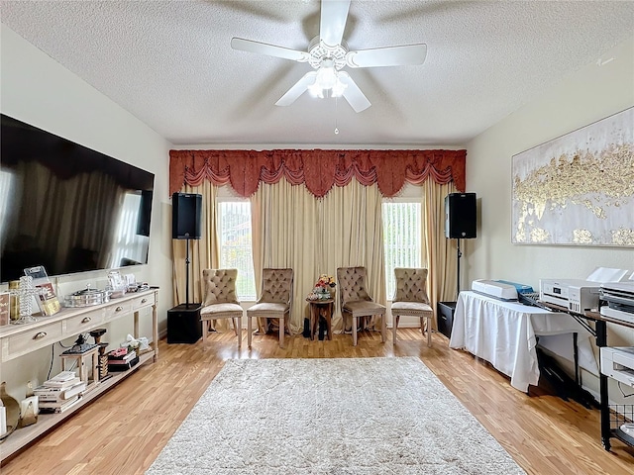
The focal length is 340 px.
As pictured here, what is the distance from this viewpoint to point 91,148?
328 centimetres

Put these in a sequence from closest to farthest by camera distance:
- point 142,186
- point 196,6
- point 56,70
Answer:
point 196,6
point 56,70
point 142,186

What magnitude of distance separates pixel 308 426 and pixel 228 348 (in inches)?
84.1

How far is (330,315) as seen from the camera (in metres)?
4.70

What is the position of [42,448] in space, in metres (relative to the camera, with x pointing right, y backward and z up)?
(-1.79, -2.23, -1.38)

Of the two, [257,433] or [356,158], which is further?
[356,158]

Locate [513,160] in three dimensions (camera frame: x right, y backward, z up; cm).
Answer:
(227, -394, 88)

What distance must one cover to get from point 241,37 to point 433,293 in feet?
13.9

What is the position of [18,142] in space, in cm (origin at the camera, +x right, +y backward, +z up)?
(-203, -232, 65)

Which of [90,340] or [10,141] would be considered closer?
[10,141]

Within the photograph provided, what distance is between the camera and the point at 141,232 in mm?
3980

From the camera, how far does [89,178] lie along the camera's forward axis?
3.06 m

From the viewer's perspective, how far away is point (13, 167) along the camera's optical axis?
2.30 metres

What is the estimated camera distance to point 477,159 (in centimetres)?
488

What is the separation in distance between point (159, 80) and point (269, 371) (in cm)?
301

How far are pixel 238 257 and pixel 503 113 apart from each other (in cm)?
404

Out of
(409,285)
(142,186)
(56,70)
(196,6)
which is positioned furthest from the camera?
(409,285)

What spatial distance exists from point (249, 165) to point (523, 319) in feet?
13.0

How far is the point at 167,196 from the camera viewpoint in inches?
200

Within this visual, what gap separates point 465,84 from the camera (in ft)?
10.6

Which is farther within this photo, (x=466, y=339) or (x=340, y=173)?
(x=340, y=173)

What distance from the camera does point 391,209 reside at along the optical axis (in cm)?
534

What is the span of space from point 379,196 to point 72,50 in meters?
3.93
